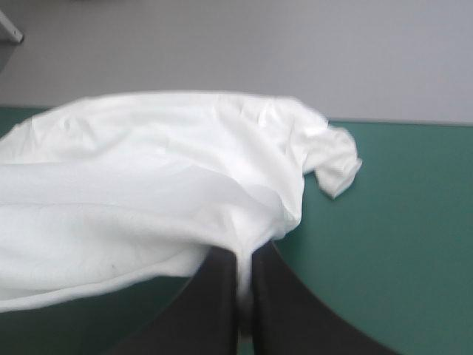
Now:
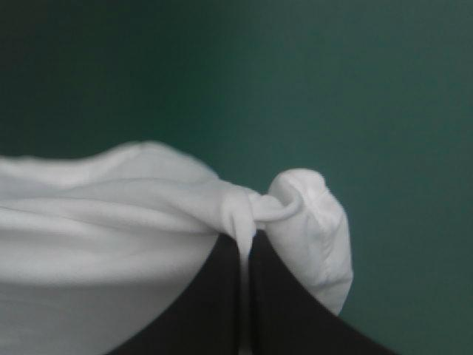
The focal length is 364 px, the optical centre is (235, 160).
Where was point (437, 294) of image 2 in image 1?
out of view
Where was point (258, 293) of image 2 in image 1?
on the gripper
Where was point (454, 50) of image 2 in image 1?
[445, 272]
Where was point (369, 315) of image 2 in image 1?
out of view
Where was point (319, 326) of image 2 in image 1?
on the gripper
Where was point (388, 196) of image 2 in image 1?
out of view
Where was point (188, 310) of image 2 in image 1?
on the gripper
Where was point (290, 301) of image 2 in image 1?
on the gripper
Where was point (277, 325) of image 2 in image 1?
on the gripper
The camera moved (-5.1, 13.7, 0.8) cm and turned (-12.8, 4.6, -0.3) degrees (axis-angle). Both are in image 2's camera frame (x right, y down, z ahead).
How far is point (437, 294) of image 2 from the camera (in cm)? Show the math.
Same point in image 1: out of view, so can't triangulate
Estimated depth: about 32.7 cm
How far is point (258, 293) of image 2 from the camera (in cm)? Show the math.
Same point in image 1: it moves with the camera, so can't triangulate
Estimated depth: about 8.3 cm
